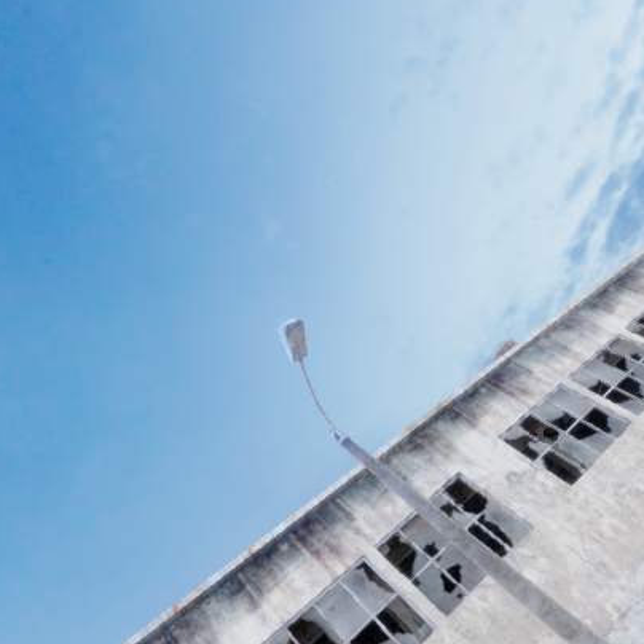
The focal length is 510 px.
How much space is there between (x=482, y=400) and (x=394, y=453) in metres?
3.94

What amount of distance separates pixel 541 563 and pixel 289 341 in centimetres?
911

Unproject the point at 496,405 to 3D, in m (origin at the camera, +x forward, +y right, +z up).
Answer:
(17.38, 6.05, -3.03)

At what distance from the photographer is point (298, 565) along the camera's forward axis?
13.1 m

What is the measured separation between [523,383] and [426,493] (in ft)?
20.1

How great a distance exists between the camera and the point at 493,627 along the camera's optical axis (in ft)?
37.7

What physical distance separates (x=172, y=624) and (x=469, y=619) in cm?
744

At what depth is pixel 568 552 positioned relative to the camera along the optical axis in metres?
12.9

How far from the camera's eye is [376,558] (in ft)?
42.9

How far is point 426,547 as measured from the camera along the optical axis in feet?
78.4

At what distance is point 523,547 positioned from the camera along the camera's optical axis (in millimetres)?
13124

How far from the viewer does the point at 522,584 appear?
803 centimetres

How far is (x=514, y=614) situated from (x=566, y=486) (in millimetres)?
4469

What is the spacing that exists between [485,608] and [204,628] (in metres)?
7.07

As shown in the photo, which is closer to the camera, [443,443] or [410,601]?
[410,601]

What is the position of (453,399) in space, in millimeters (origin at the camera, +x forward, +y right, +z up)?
(17143, 4483, -2766)

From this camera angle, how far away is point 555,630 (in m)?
7.56

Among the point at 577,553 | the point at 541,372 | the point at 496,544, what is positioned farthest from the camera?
the point at 496,544

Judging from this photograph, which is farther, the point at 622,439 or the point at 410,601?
the point at 622,439

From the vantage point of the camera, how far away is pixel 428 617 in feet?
38.6

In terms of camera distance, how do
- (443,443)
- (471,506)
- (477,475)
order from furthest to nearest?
(471,506), (443,443), (477,475)

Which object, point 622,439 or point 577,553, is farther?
point 622,439

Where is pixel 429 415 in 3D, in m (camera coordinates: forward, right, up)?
(16.61, 3.57, -3.22)
